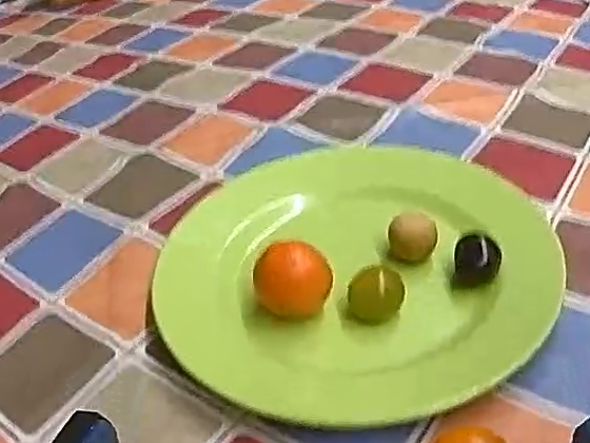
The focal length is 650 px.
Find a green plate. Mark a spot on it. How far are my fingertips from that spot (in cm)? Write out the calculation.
Where the fingertips would meet: pixel (343, 415), depth ≈ 13.1 cm
Green plate: pixel (458, 363), depth ≈ 28.9 cm
Ahead = object depth − fingertip depth = 28.9 − 13.1 = 15.8 cm
Right of the fingertips ≈ 5.2 cm
Down from the fingertips ≈ 1.8 cm
Total distance = √(ahead² + right² + down²) = √(15.8² + 5.2² + 1.8²) = 16.7 cm
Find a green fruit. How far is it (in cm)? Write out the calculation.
Location: (376, 292)
Edge pixels: (360, 323), (388, 266)
Apparent span = √((388 − 360)² + (323 − 266)²) = 64 px
Real span ≈ 3.2 cm
Depth = focal length × real span ÷ apparent span = 650 × 3.2 ÷ 64 = 32.5 cm
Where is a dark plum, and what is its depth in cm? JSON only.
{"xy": [476, 261], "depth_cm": 33.1}
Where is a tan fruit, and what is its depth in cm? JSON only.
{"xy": [413, 236], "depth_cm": 35.0}
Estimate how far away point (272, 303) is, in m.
0.315
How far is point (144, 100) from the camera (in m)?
0.573
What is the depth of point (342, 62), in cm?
60.3
